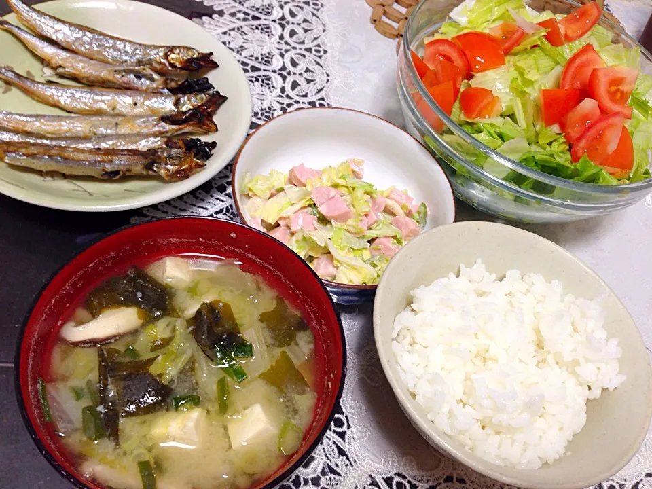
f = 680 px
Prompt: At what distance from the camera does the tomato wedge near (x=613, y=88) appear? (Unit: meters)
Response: approx. 0.368 m

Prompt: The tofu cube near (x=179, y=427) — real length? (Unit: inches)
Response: approx. 0.8 in

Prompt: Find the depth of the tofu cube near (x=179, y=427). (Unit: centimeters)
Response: approx. 26.1 cm

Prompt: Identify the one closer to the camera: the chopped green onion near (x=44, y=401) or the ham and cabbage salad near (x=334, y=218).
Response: the chopped green onion

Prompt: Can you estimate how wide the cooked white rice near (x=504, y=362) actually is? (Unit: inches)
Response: approx. 3.6 in

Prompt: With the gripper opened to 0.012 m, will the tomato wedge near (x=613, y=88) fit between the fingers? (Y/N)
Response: N

